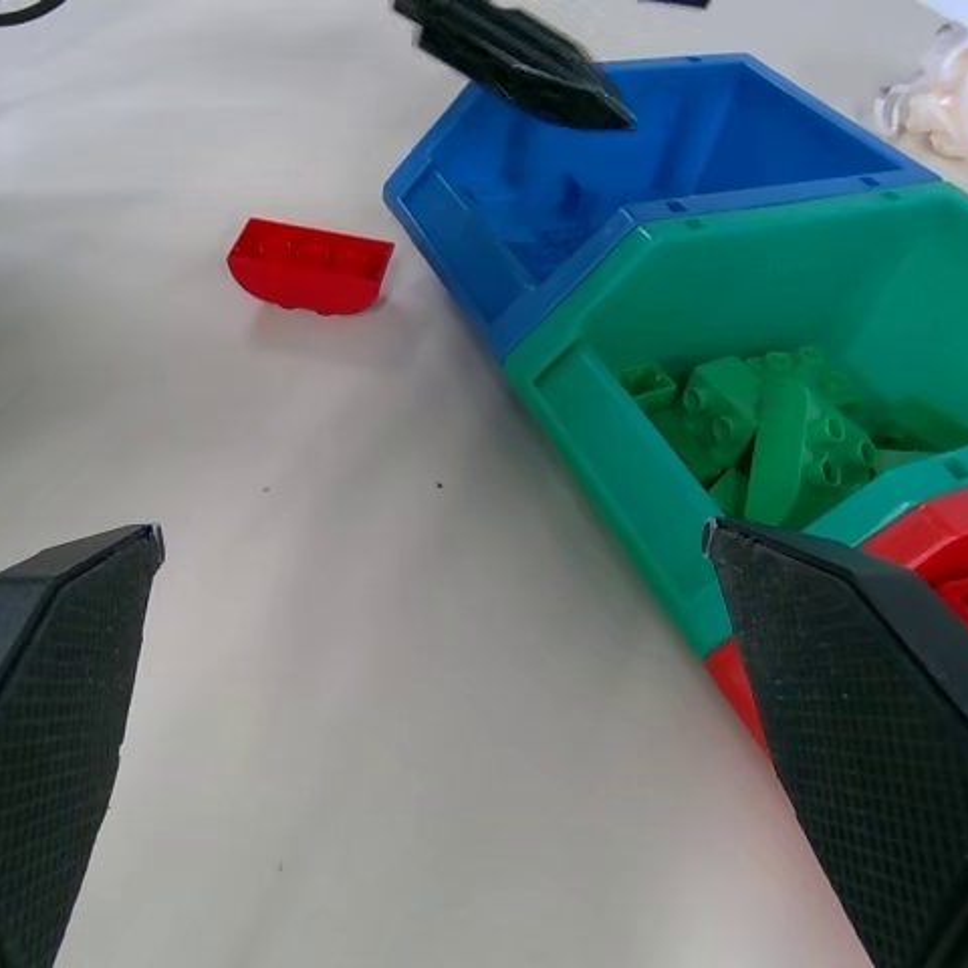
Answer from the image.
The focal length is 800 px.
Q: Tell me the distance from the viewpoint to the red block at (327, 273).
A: 31.6 cm or so.
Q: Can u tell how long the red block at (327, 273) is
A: I make the red block at (327, 273) about 6.1 cm.
